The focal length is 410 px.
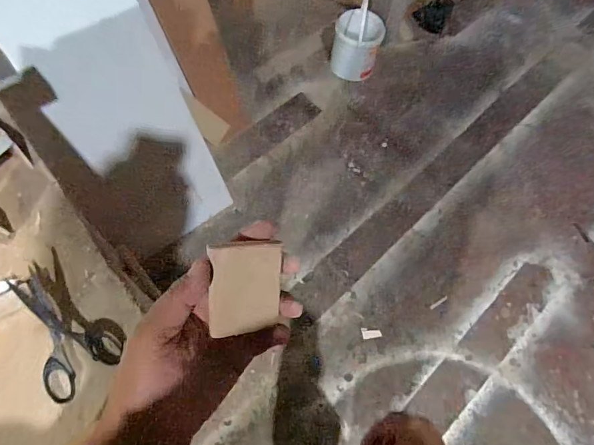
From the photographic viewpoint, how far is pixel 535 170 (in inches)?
57.80

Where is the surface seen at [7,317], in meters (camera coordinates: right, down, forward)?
(-0.321, 0.105, 0.448)

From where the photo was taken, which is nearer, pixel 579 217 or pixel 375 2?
pixel 579 217

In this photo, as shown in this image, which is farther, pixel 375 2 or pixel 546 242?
pixel 375 2

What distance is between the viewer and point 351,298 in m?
1.271

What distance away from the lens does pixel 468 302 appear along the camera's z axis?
4.134 feet

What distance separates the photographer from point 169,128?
3.724ft

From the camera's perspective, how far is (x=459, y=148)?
1.505 meters

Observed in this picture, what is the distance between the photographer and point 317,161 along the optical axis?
1.461 m

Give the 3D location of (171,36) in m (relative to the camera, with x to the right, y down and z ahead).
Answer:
(-0.392, -0.581, 1.278)

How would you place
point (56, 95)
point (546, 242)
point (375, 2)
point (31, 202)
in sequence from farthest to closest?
point (375, 2) > point (546, 242) > point (56, 95) > point (31, 202)

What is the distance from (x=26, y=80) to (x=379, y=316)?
1.102 meters

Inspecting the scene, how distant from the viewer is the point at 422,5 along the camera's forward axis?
1.436 meters

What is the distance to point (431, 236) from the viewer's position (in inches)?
53.41

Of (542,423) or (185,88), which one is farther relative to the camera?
(185,88)

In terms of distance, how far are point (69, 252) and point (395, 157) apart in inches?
47.91

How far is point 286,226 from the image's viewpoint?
1.348 metres

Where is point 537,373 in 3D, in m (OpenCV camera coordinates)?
(0.707, 0.445, 1.201)

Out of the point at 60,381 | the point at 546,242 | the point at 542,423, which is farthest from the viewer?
the point at 546,242

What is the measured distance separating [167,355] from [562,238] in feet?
4.820

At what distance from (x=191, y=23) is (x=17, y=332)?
3.621 feet

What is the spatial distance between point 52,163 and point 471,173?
1302 millimetres

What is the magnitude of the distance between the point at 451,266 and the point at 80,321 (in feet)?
3.711
